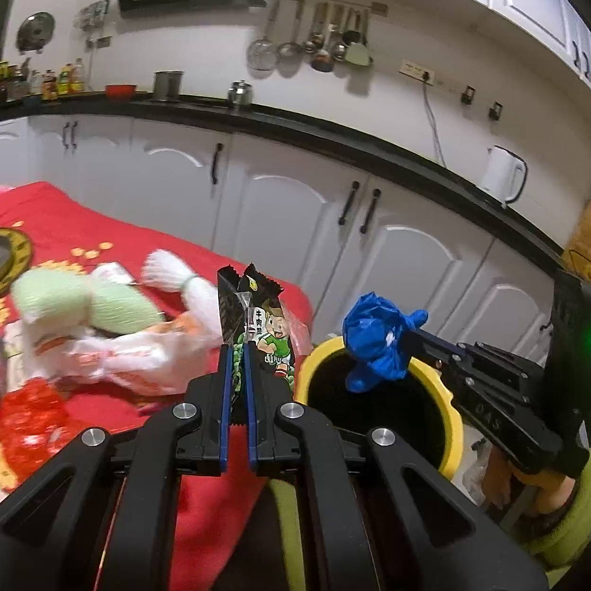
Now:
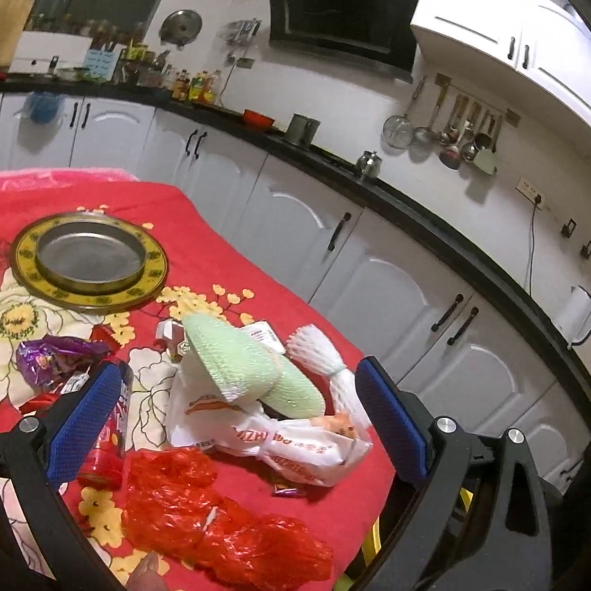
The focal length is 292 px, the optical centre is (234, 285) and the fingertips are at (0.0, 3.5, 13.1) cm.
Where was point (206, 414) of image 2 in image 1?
[52, 352]
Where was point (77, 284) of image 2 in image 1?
out of view
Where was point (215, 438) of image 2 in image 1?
[61, 370]
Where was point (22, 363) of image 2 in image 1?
out of view
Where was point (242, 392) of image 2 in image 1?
[39, 315]
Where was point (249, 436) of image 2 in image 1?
[84, 359]
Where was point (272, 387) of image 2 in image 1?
[85, 307]
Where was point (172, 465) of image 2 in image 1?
[20, 398]
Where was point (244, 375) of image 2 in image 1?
[39, 299]
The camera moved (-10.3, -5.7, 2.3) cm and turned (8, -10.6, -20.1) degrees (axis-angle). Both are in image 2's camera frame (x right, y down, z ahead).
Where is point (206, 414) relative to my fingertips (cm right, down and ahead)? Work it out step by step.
In image 1: (52, 352)
Lens distortion: too large to triangulate
Depth by eye ≈ 18.5 cm
Right of the camera ≈ -1.9 cm
Down from the camera ≈ 8.8 cm
From the fingertips = (right, down, depth) - fingertips = (-1.9, 8.8, 18.5) - (0.0, 3.5, 13.1) = (-1.9, 5.3, 5.4) cm
Between the fingers? no
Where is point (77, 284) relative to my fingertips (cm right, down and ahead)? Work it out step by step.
In image 1: out of view, so can't triangulate
Depth by eye ≈ 26.1 cm
Right of the camera ≈ -15.6 cm
Down from the camera ≈ -0.1 cm
From the fingertips = (right, down, depth) - fingertips = (-15.6, -0.1, 26.1) - (0.0, 3.5, 13.1) = (-15.6, -3.6, 13.0) cm
Between the fingers? no
